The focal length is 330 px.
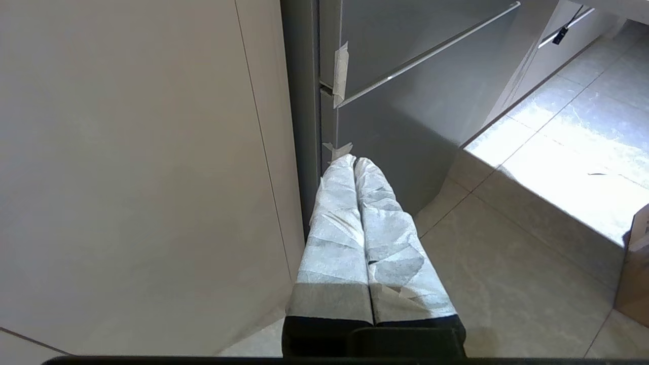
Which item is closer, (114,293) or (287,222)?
(114,293)

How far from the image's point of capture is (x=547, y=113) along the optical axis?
1.662m

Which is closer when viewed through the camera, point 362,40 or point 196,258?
point 362,40

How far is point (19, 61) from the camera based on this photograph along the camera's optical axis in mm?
306

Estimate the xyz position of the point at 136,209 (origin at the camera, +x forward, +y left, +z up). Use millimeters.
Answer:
(502, 289, -37)

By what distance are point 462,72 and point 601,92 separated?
5.073 feet

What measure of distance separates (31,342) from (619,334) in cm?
152.1

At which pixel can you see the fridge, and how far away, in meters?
(405, 126), 0.735 meters

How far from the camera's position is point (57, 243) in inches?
17.76

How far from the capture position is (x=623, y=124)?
5.342ft

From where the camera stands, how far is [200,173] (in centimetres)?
54.0

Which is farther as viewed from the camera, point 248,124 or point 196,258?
point 196,258

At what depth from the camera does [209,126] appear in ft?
1.623

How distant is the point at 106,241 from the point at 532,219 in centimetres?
139.2

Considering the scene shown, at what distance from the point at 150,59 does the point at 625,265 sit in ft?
5.038

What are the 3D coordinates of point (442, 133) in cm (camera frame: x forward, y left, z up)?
(92.6, -32.7, 14.6)

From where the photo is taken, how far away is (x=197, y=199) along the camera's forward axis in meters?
0.573

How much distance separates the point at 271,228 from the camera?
79.7 centimetres
